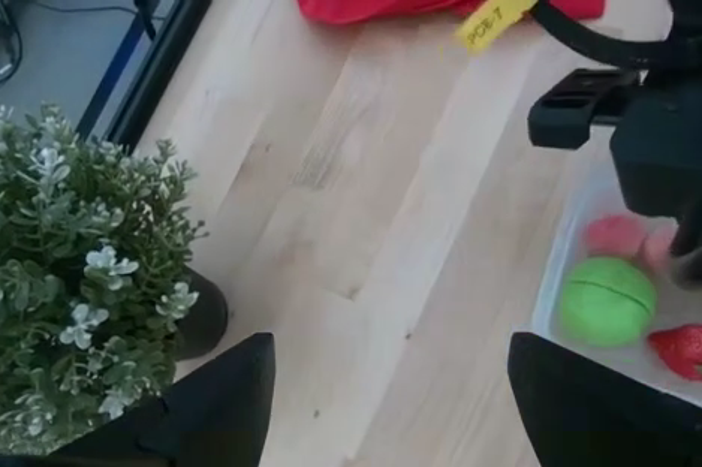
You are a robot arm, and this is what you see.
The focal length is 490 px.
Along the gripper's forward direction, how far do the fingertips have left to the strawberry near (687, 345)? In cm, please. Close to 13.5 cm.
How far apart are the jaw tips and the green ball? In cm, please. Approximately 20.4 cm.
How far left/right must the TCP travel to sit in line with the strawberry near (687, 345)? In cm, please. 17.1 cm to the right, roughly.
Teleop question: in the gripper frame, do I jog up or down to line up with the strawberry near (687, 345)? The gripper should go down.
